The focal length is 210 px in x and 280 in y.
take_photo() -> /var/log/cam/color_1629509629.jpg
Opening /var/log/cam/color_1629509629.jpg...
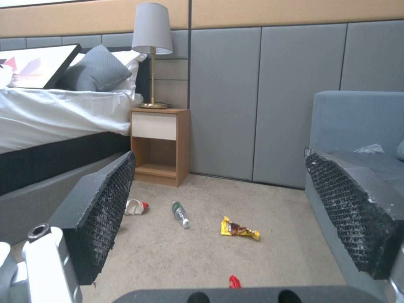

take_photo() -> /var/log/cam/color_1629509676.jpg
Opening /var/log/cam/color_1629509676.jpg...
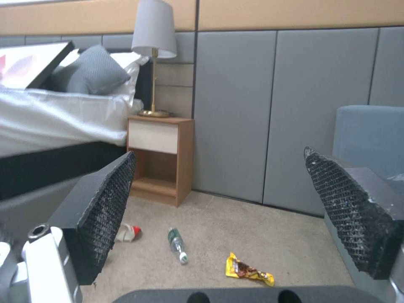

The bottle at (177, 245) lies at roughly 0.92 meters from the camera.
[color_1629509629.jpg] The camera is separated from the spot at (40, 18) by 2.14 meters.
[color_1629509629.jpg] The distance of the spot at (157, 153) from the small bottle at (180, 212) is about 0.70 meters.
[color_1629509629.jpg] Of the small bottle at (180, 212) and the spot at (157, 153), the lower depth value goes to the small bottle at (180, 212).
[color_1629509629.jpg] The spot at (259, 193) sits 1.42 meters from the camera.
